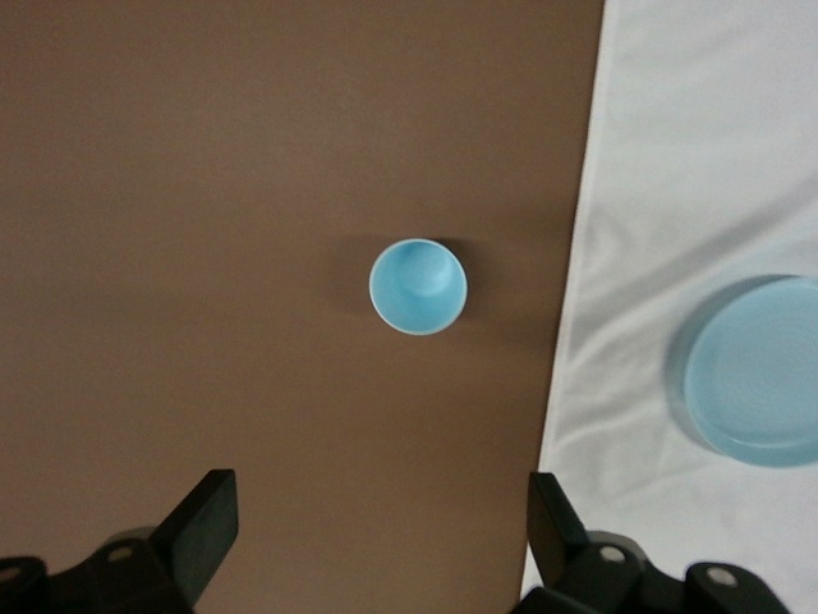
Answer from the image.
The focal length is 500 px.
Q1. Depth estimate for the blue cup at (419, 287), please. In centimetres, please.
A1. That's 45.2 cm.

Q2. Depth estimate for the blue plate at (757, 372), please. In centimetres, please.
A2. That's 45.8 cm.

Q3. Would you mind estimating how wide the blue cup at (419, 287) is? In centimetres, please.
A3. My estimate is 8.3 cm.

